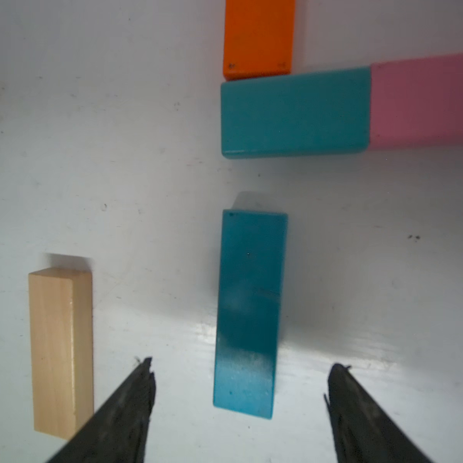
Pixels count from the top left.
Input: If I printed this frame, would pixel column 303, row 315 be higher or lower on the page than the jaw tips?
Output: Higher.
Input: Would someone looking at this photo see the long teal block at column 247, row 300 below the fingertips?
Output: No.
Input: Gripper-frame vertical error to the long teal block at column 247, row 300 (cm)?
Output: 0.8 cm up.
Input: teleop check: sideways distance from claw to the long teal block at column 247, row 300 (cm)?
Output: 0.1 cm right.
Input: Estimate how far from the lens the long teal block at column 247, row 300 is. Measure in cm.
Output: 11.8 cm.
